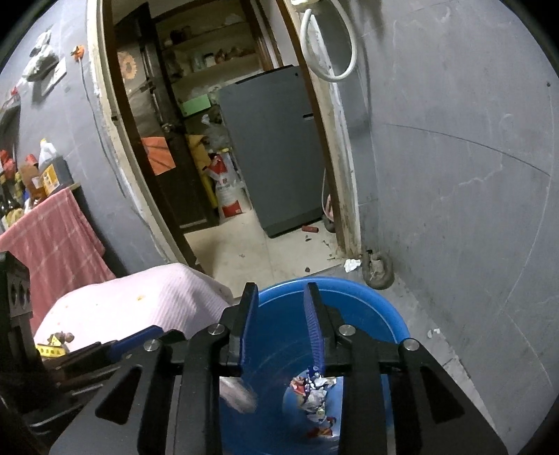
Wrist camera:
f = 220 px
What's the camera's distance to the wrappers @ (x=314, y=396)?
36.1 centimetres

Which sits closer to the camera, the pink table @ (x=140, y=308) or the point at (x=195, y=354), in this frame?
the point at (x=195, y=354)

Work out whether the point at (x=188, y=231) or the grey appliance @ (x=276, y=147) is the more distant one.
the point at (x=188, y=231)

